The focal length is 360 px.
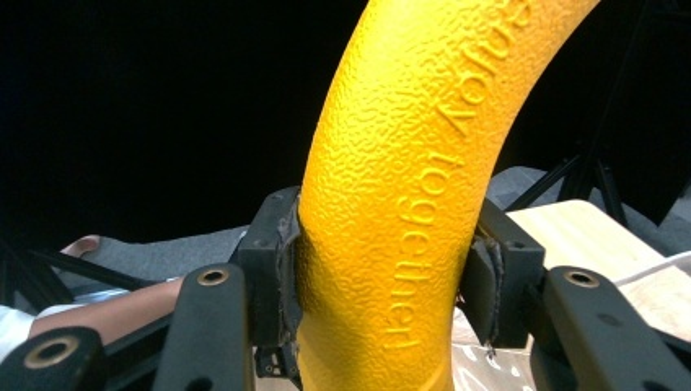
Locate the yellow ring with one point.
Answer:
(408,202)

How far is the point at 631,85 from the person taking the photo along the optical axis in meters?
1.23

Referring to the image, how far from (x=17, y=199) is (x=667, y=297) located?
172.1cm

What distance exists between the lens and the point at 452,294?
8.2 centimetres

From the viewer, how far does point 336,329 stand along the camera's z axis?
82mm

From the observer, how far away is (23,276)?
117.7cm

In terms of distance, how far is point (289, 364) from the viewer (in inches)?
12.14

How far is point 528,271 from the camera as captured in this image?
7.4cm

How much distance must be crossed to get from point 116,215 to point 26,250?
274mm

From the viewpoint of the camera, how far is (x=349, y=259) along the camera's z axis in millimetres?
77

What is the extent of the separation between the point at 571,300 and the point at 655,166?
1527 mm

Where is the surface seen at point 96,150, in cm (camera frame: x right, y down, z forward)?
(-81.4, -14.6, 115.4)

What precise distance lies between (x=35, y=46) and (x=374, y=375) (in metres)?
1.31

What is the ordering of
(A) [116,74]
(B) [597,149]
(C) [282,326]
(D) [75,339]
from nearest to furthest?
(D) [75,339] < (C) [282,326] < (A) [116,74] < (B) [597,149]

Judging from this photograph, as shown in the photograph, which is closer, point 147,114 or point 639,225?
point 147,114

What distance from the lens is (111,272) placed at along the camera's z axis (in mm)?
1314

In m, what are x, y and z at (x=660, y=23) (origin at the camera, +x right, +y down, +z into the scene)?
(0.980, -0.532, 1.095)

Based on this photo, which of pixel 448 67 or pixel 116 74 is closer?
pixel 448 67
